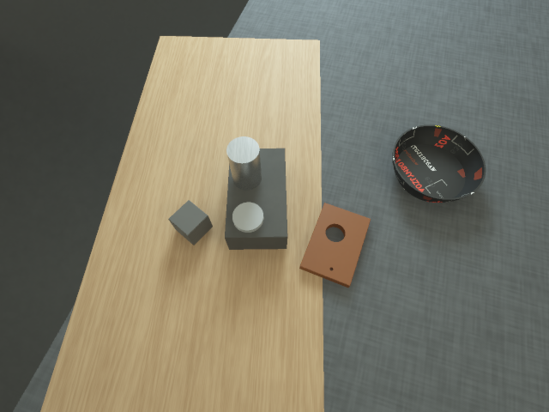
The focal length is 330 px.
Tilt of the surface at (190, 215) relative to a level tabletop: 0°
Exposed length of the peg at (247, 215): 0.006 meters
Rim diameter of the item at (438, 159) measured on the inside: 0.111 meters
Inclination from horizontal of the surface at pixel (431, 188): 0°
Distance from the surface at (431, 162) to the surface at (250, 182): 0.254 meters
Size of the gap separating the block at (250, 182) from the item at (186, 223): 0.022 meters
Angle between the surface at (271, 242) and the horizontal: 90°
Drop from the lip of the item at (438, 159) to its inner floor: 0.026 meters
